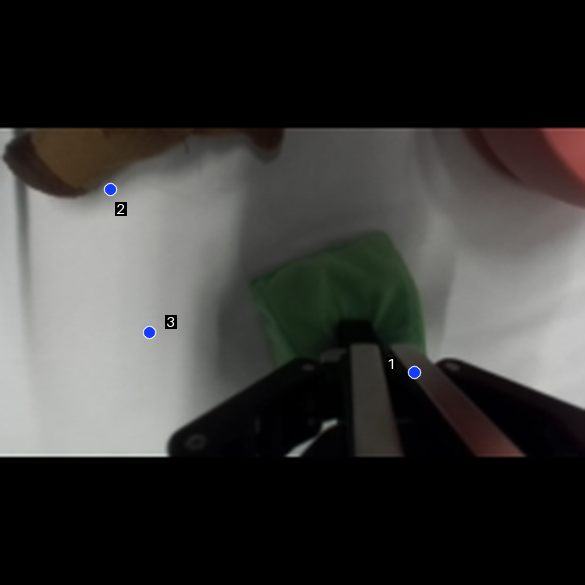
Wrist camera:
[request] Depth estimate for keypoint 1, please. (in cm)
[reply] 9.9 cm.
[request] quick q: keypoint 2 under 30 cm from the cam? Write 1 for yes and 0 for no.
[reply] 1
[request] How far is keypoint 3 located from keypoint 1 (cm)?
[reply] 13.7 cm.
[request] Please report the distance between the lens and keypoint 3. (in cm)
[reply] 17.2 cm.
